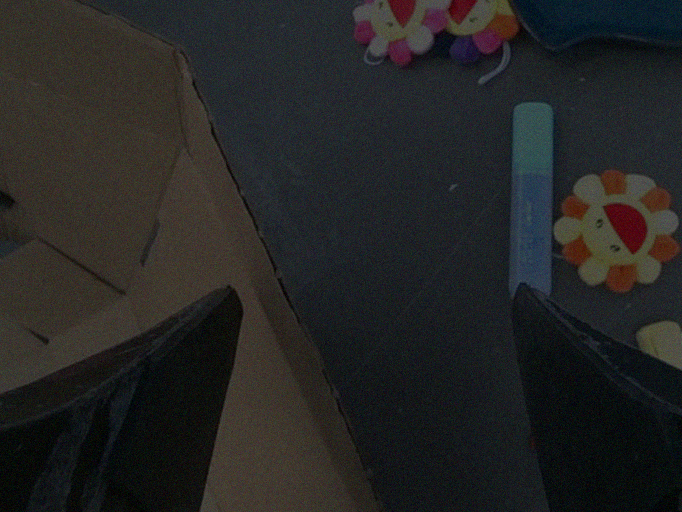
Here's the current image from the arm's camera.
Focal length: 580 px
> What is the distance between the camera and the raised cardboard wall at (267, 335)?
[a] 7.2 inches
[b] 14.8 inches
[a]
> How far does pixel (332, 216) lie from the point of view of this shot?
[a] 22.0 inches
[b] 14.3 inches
[b]
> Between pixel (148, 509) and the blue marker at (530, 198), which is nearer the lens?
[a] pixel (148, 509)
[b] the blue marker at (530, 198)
[a]
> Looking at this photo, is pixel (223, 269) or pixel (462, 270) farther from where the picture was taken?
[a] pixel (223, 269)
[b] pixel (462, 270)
[b]
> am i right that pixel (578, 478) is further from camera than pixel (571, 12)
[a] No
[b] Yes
[a]
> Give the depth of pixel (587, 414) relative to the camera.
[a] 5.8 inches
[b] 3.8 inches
[b]
